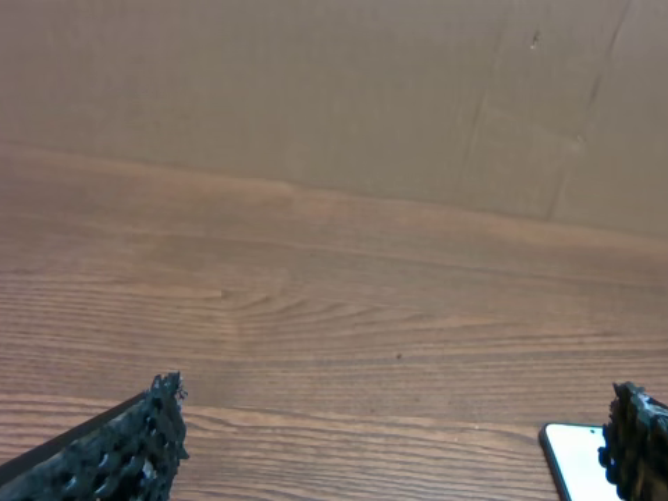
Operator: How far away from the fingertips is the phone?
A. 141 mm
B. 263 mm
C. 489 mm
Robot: B. 263 mm
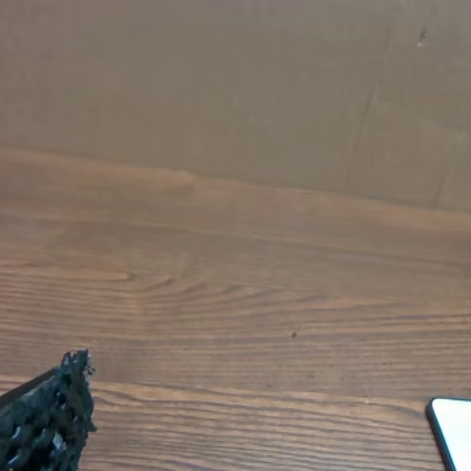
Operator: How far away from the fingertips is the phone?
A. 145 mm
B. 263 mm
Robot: B. 263 mm
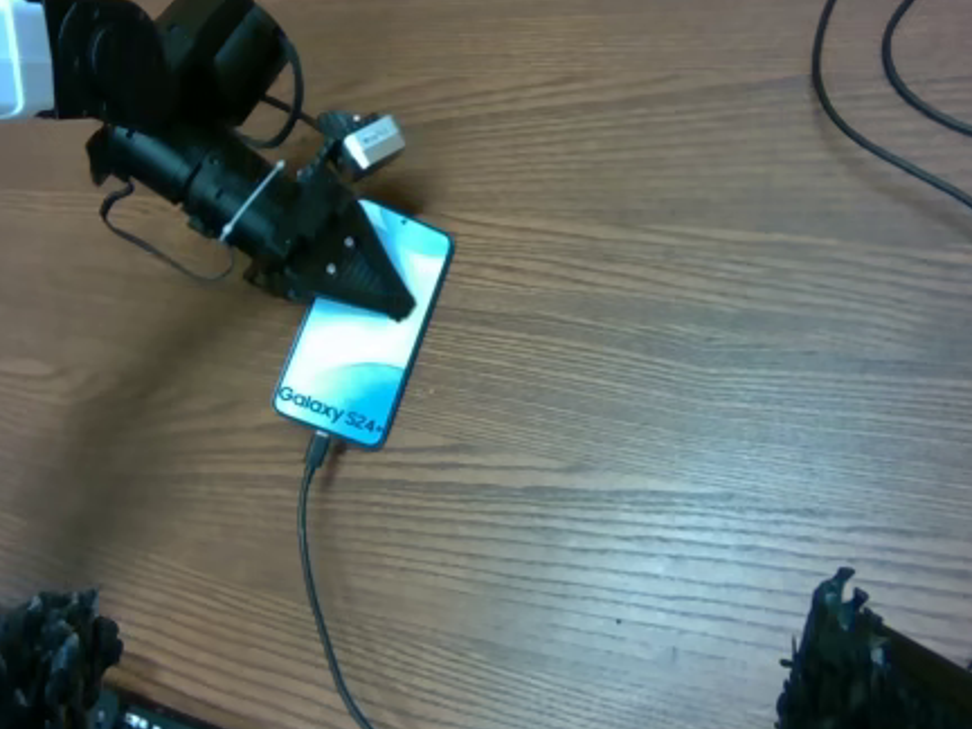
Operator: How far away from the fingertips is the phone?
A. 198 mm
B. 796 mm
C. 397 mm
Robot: C. 397 mm
